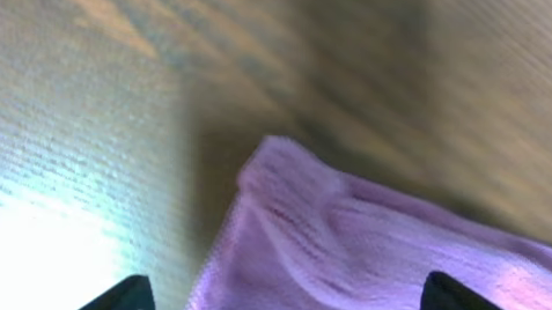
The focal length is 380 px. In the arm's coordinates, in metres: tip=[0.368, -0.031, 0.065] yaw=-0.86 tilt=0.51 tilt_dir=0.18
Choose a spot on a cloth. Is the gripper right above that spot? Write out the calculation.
Cloth: pixel (332, 244)
Where the gripper would land: (231, 230)
Gap right in the image ≈ 0.049 m
Gap up in the image ≈ -0.009 m
Image right, in the arm's axes = (cos(yaw), sin(yaw)) = (cos(-0.86), sin(-0.86)) = (0.652, -0.758)
Image up, in the arm's axes = (-sin(yaw), cos(yaw)) = (0.758, 0.652)
Move = gap right × image right + gap up × image up = 0.049 × (0.652, -0.758) + (-0.009) × (0.758, 0.652) = (0.025, -0.043) m
Goal = tip + move = (0.368, -0.031) + (0.025, -0.043) = (0.393, -0.074) m
Distance to move = √(0.025² + (-0.043)²) = 0.050 m
Lined up (within 0.02 m)? 0.050 ≥ 0.02, so no
